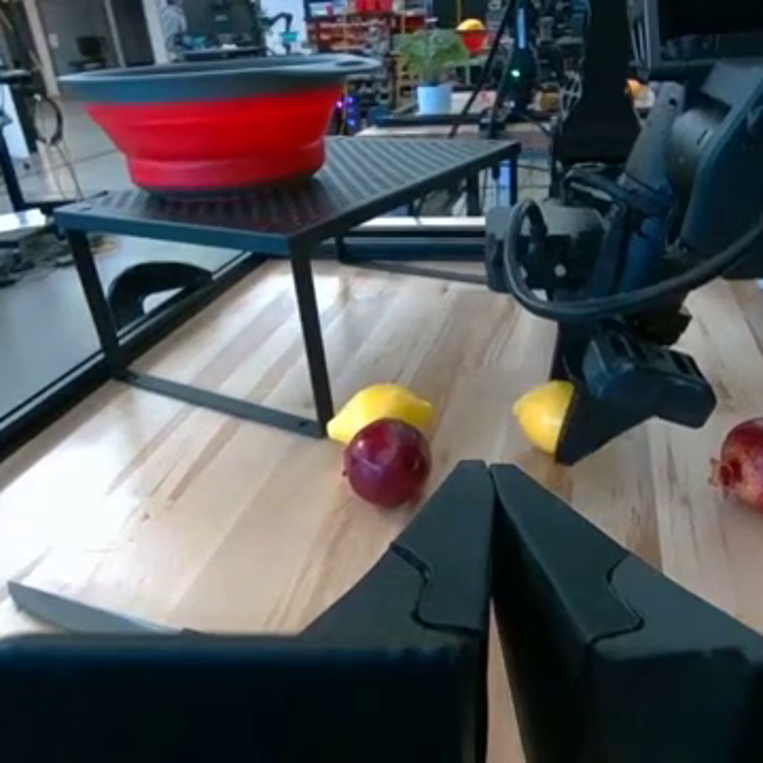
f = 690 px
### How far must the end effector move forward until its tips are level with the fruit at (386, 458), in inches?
9 inches from the fingertips.

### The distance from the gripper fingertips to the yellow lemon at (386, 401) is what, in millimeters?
Around 316 millimeters, I'd say.

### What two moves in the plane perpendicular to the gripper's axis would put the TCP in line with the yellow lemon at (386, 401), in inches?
Go 1 inch left and 4 inches down.

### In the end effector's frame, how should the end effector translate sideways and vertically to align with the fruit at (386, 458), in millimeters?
The gripper should go 32 millimeters left and 106 millimeters down.

